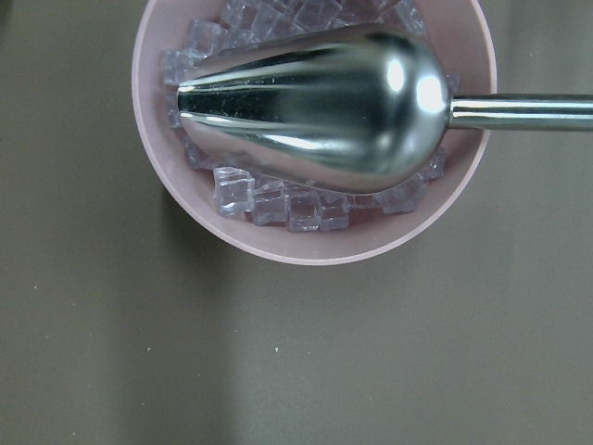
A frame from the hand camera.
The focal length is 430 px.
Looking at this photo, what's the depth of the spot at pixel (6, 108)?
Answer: 322 mm.
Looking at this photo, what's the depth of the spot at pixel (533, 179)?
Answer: 340 mm.
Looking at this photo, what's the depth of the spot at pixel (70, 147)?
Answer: 324 mm.
